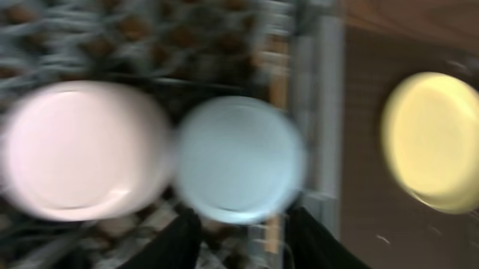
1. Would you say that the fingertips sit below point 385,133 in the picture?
Yep.
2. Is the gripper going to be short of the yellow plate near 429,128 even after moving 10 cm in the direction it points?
yep
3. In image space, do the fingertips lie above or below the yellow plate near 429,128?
In the image, the fingertips are below the yellow plate near 429,128.
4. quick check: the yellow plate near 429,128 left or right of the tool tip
Right, no doubt.
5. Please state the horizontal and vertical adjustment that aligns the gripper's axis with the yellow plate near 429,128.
The gripper should go 27.4 cm right and 7.3 cm down.
